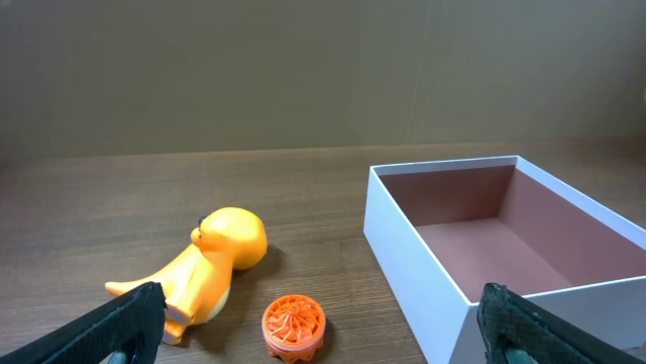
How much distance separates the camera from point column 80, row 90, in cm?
53
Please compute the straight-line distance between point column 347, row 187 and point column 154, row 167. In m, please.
0.33
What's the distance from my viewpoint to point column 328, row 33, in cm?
54
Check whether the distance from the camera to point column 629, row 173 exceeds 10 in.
yes
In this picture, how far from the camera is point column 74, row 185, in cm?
49
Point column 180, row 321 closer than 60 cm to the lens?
yes
